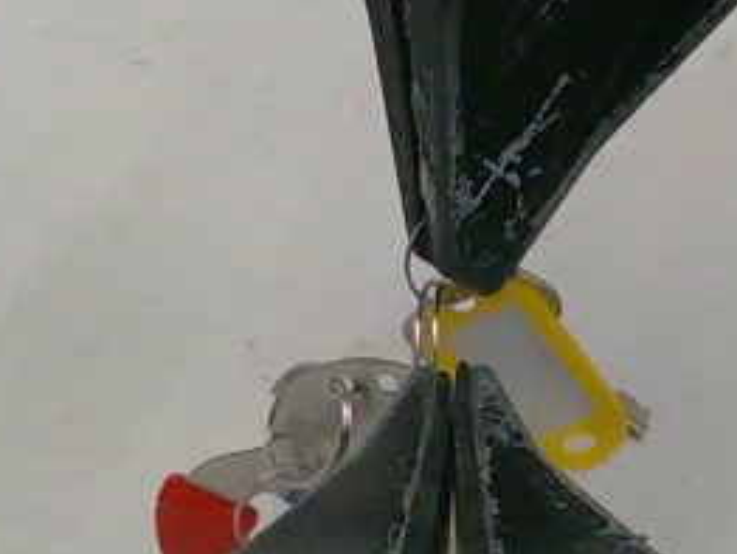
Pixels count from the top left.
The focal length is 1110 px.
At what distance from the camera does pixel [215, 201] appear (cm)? 44.4 cm
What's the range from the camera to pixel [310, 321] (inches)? 15.5 in
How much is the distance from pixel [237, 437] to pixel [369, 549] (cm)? 28.7 cm
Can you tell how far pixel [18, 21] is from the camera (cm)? 55.5 cm
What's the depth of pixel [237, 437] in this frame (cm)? 36.7 cm
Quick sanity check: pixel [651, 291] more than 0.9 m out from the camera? no
